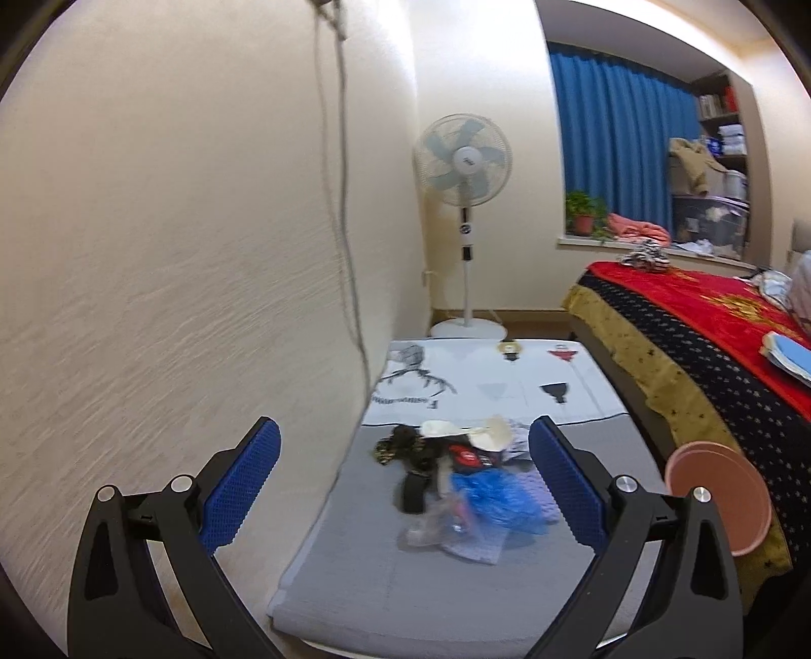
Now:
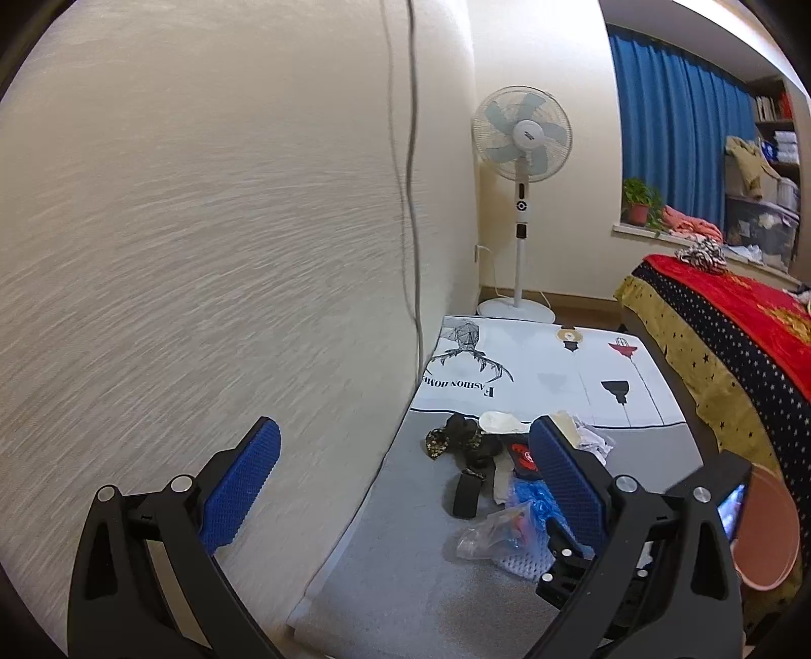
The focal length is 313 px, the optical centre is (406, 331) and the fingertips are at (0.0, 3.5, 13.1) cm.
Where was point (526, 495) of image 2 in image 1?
[461, 485]
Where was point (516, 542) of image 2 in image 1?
[459, 528]
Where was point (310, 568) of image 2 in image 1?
[281, 562]
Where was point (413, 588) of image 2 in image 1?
[373, 575]
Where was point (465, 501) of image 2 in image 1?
[412, 498]
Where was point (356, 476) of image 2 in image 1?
[315, 482]
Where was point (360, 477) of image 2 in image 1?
[319, 483]
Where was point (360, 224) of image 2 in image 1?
[298, 267]
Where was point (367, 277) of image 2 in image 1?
[308, 311]
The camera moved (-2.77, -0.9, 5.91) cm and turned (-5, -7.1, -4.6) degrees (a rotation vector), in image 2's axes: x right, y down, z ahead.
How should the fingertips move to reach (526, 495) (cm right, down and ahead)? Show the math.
Match in image 1: (461, 485)
Lens distortion: too large to triangulate
Estimated depth ≈ 24.8 cm
Right of the camera ≈ 11.2 cm
Down from the camera ≈ 15.3 cm
From the fingertips = (right, down, depth) − fingertips = (11.2, 15.3, 24.8) − (0.0, 3.5, 13.1) = (11.2, 11.8, 11.7) cm
Would closing now pinch that exact spot? no
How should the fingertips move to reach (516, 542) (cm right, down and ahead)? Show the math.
Match in image 1: (459, 528)
Lens distortion: too large to triangulate
Estimated depth ≈ 22.6 cm
Right of the camera ≈ 10.1 cm
Down from the camera ≈ 19.4 cm
From the fingertips = (right, down, depth) − fingertips = (10.1, 19.4, 22.6) − (0.0, 3.5, 13.1) = (10.1, 15.9, 9.5) cm
Would closing now pinch that exact spot? no
